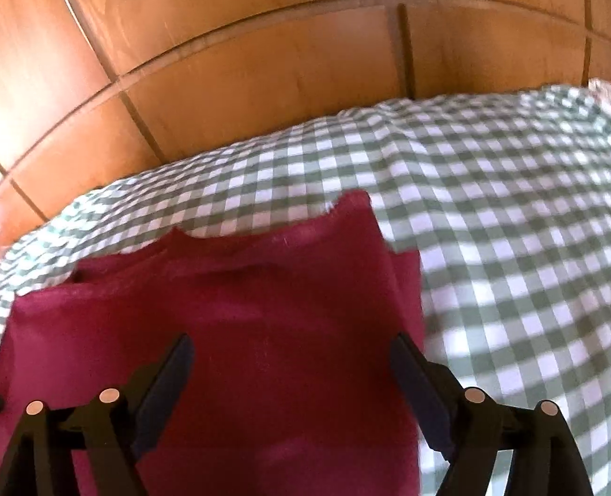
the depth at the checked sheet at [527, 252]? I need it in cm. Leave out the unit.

16.5

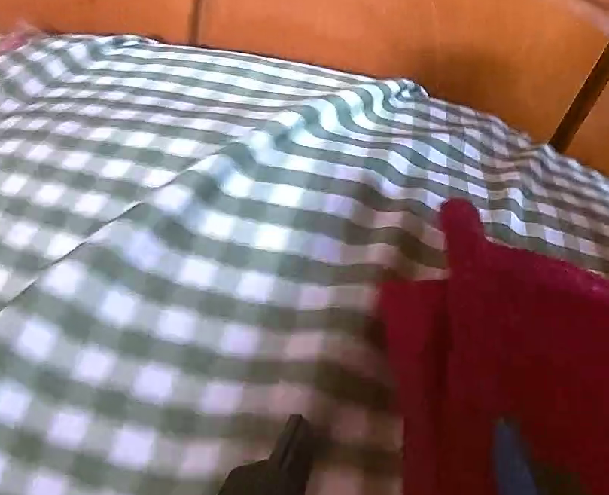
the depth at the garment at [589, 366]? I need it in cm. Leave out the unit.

18.4

